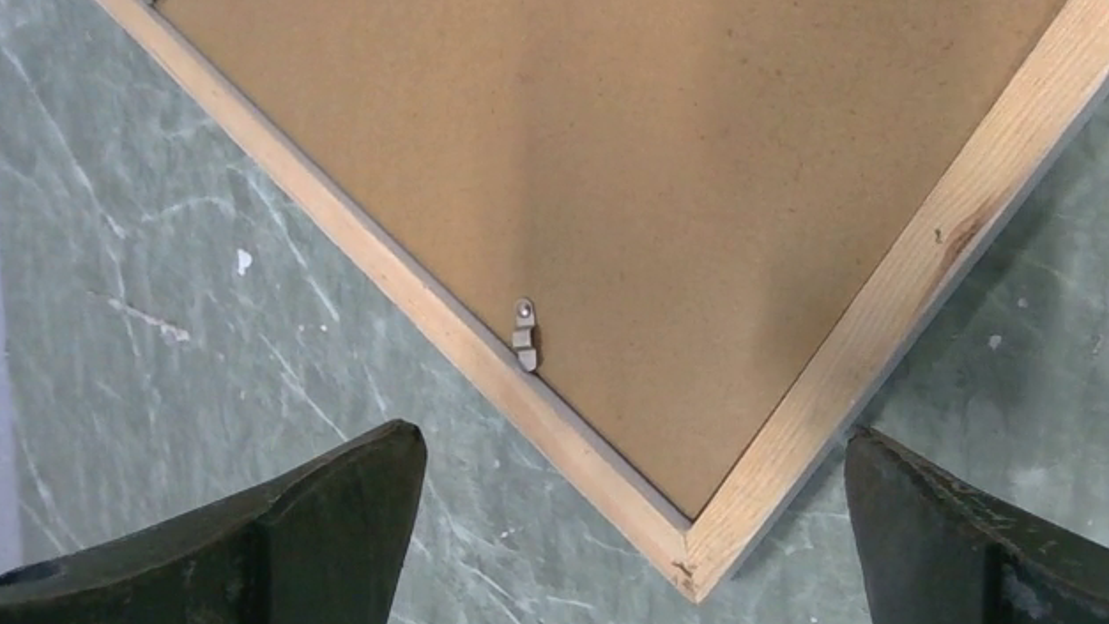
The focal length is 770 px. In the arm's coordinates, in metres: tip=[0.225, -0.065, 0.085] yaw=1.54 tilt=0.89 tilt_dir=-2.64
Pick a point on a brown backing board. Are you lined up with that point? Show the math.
Brown backing board: pixel (655, 163)
Spot straight below the gripper: (770, 379)
Gap right in the image: about -0.037 m
Gap up in the image: about 0.058 m
Image right, in the arm's axes = (cos(yaw), sin(yaw)) = (cos(1.54), sin(1.54)) = (0.031, 1.000)
Image up, in the arm's axes = (-sin(yaw), cos(yaw)) = (-1.000, 0.031)
Move = gap right * image right + gap up * image up = -0.037 * (0.031, 1.000) + 0.058 * (-1.000, 0.031) = (-0.059, -0.035) m
Target = tip + move = (0.225, -0.065) + (-0.059, -0.035) = (0.166, -0.100) m
Distance to move = sqrt((-0.059)^2 + (-0.035)^2) = 0.069 m
Lined up (within 0.02 m)? 0.069 >= 0.02, so no
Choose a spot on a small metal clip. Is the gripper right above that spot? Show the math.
Small metal clip: pixel (524, 343)
Spot straight below the gripper: (770, 379)
Gap right in the image: about -0.083 m
Gap up in the image: about 0.003 m
Image right, in the arm's axes = (cos(yaw), sin(yaw)) = (cos(1.54), sin(1.54)) = (0.031, 1.000)
Image up, in the arm's axes = (-sin(yaw), cos(yaw)) = (-1.000, 0.031)
Move = gap right * image right + gap up * image up = -0.083 * (0.031, 1.000) + 0.003 * (-1.000, 0.031) = (-0.006, -0.083) m
Target = tip + move = (0.225, -0.065) + (-0.006, -0.083) = (0.219, -0.148) m
Distance to move = sqrt((-0.006)^2 + (-0.083)^2) = 0.083 m
Lined up (within 0.02 m)? 0.083 >= 0.02, so no
